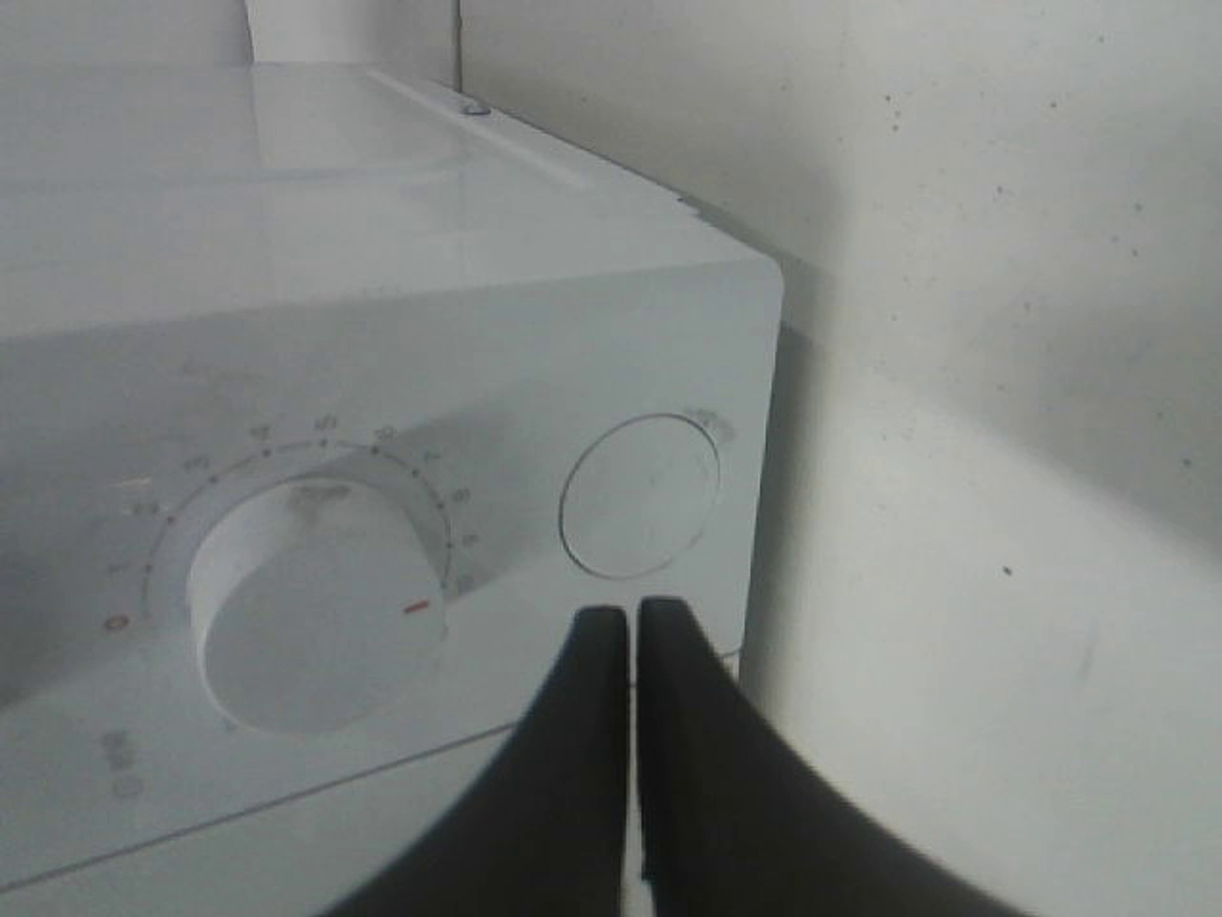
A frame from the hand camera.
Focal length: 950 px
Q: Would the round button go between two walls 20 millimeters apart? (yes/no)
A: No
Q: What depth does the camera see the round button at? Roughly is fine.
A: 176 millimeters
